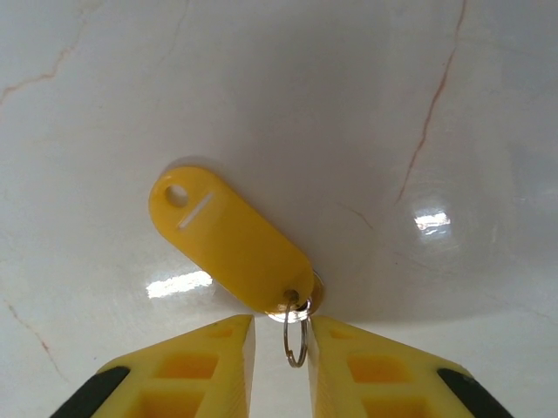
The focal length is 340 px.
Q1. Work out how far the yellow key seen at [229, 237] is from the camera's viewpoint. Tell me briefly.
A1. The camera is separated from the yellow key seen at [229, 237] by 88 millimetres.

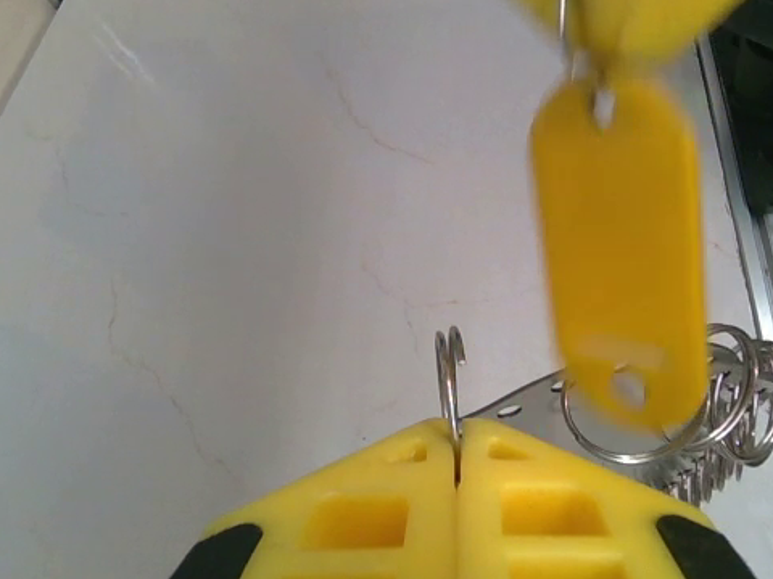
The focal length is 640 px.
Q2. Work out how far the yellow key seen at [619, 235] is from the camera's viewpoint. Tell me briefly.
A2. The camera is separated from the yellow key seen at [619, 235] by 76 millimetres.

